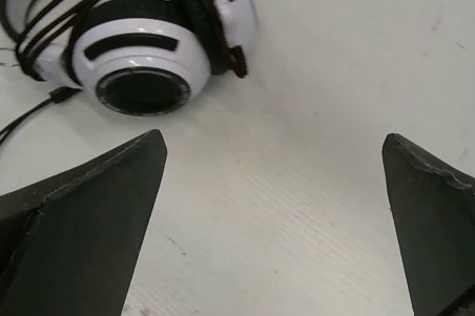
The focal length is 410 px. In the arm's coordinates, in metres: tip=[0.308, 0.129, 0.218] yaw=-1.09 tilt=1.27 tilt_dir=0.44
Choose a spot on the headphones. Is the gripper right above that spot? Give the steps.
Headphones: at (149, 33)
Spot straight below the gripper: (249, 207)
Error right in the image ≈ -0.076 m
Error up in the image ≈ 0.101 m
Image right, in the arm's axes = (cos(yaw), sin(yaw)) = (cos(-1.09), sin(-1.09)) = (0.462, -0.887)
Image up, in the arm's axes = (-sin(yaw), cos(yaw)) = (0.887, 0.462)
Move = error right × image right + error up × image up = -0.076 × (0.462, -0.887) + 0.101 × (0.887, 0.462) = (0.054, 0.114) m
New position = tip + move = (0.308, 0.129) + (0.054, 0.114) = (0.362, 0.243) m
Distance to move = √(0.054² + 0.114²) = 0.126 m
Lined up (within 0.02 m)? 0.126 ≥ 0.02, so no
